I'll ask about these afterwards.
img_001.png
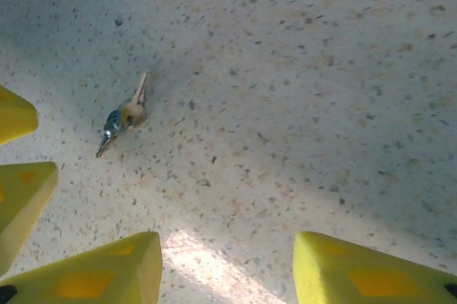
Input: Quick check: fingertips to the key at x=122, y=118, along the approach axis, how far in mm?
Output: 103mm
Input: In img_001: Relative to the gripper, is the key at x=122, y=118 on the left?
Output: yes
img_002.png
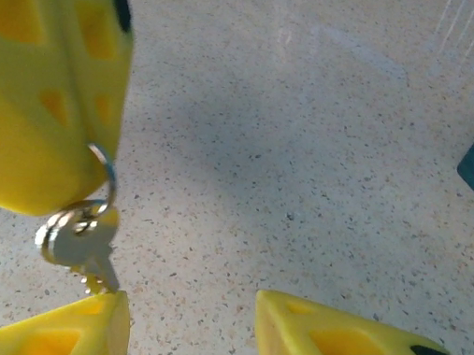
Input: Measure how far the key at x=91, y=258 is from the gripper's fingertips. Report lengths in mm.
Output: 36mm
